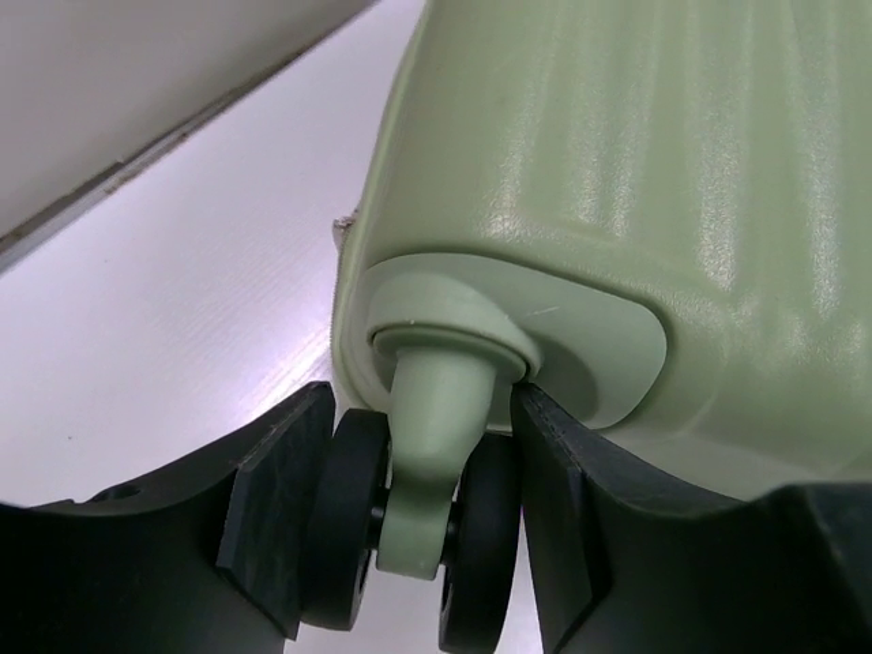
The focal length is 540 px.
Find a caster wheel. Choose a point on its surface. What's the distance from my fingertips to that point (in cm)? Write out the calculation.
Where the fingertips would meet: pixel (418, 393), depth ~ 14.9 cm
Caster wheel: pixel (348, 534), depth ~ 10.8 cm
Forward = object depth - fingertip depth = 10.8 - 14.9 = -4.1 cm
Right of the fingertips ~ -1.3 cm
Down from the fingertips ~ 2.4 cm
Distance = sqrt(forward**2 + right**2 + down**2) = sqrt((-4.1)**2 + (-1.3)**2 + 2.4**2) = 4.9 cm
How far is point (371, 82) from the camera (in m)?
0.430
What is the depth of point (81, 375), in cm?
30.8
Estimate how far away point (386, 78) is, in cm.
43.5
